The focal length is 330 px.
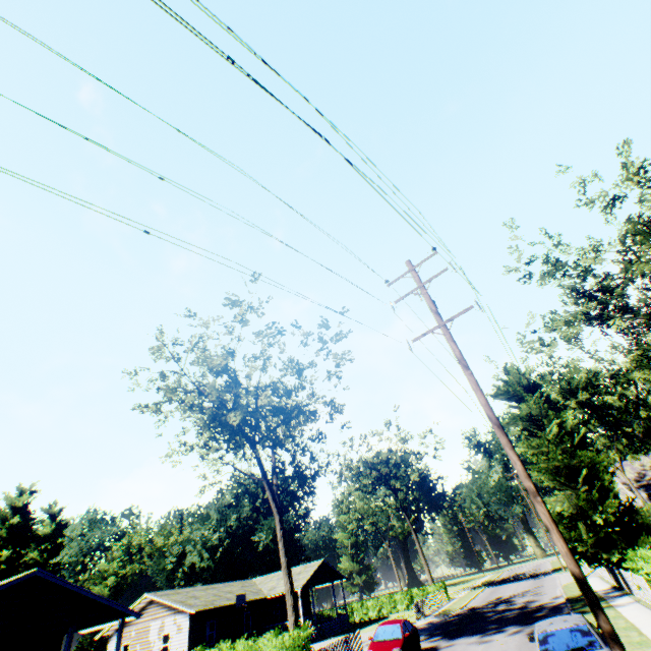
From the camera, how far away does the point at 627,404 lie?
43406mm

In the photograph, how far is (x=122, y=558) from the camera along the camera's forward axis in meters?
78.5

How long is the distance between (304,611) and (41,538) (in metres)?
39.4

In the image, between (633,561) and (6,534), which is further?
(6,534)

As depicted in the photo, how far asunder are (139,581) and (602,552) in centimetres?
9829

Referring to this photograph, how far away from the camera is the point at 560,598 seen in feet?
77.5

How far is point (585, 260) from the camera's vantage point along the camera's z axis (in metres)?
21.3

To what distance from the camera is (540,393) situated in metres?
27.4

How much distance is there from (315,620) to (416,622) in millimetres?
11436

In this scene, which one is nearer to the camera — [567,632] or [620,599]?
[567,632]

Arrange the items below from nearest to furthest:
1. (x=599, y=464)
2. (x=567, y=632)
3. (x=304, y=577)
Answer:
(x=567, y=632) → (x=599, y=464) → (x=304, y=577)

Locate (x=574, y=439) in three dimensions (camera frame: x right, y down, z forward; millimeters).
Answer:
(19352, 8904, 25328)

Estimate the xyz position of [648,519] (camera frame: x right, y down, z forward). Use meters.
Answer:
(20.18, 12.11, 20.34)

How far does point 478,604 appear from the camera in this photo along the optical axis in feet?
100

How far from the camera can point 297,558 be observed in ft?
178

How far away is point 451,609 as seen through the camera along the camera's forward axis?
30.6 meters

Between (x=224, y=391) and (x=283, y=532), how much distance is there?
34.0 feet

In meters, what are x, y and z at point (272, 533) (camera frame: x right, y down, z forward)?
(-8.17, 31.83, 49.81)

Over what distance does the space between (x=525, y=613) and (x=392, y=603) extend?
2686cm

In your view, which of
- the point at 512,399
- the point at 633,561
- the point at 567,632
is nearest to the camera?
the point at 567,632

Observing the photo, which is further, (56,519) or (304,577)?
(56,519)

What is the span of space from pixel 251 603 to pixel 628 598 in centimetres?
3266

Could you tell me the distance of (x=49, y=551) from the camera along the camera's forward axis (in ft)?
167
